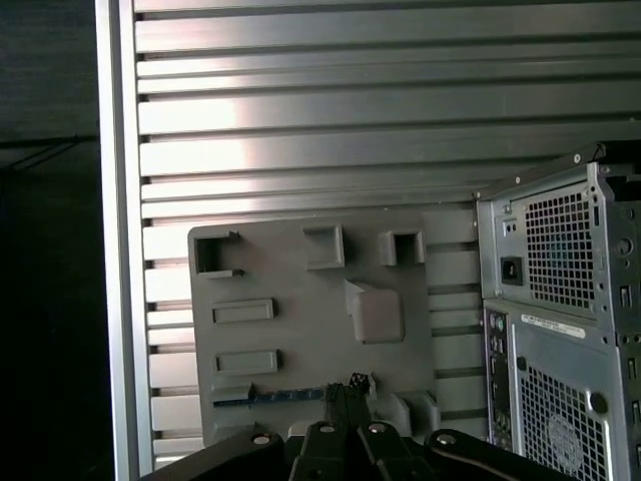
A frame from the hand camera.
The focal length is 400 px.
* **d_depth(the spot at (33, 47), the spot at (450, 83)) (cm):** 82.4
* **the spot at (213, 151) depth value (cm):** 37.6
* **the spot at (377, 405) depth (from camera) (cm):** 36.5
